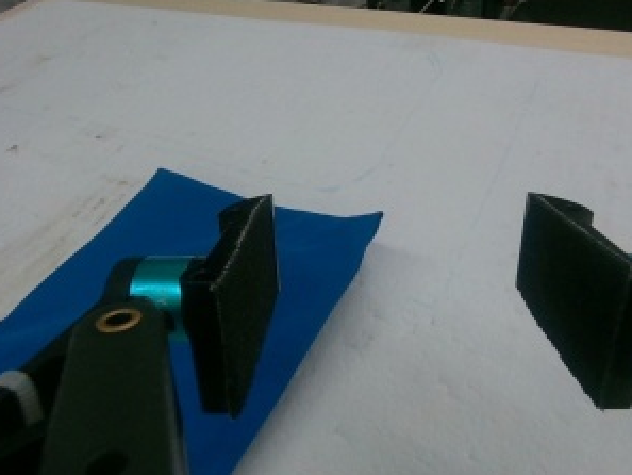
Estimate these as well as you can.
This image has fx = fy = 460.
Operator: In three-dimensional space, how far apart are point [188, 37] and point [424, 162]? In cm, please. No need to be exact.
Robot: 32cm
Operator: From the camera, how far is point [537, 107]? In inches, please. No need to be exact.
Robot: 12in
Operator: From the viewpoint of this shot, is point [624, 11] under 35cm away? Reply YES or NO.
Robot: NO
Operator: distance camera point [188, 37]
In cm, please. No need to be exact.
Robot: 48cm
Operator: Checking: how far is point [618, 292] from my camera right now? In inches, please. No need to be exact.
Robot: 3in
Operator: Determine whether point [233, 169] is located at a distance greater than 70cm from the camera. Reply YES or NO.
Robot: NO
